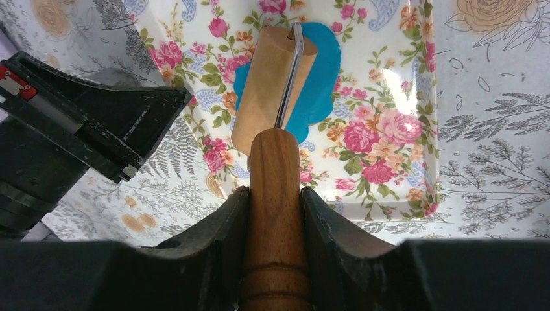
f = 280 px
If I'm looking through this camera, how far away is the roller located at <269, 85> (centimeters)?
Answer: 18.6cm.
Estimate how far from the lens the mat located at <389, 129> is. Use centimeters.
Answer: 23.1cm.
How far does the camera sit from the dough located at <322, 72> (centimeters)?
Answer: 21.7cm.
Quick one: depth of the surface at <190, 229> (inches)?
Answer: 3.5in.
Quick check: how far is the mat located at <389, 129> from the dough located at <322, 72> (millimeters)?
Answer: 74mm.
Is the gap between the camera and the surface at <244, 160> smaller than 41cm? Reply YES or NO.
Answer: YES.
